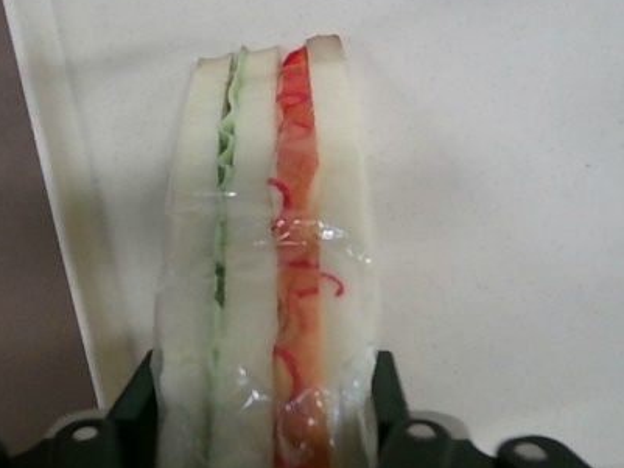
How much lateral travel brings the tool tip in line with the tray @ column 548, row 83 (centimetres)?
8.8 centimetres right.

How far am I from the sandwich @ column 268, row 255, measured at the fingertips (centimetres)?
4.2 centimetres.

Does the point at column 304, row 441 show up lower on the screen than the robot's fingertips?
Yes.

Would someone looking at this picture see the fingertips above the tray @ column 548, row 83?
No.

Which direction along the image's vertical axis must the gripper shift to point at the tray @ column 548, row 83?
Up.

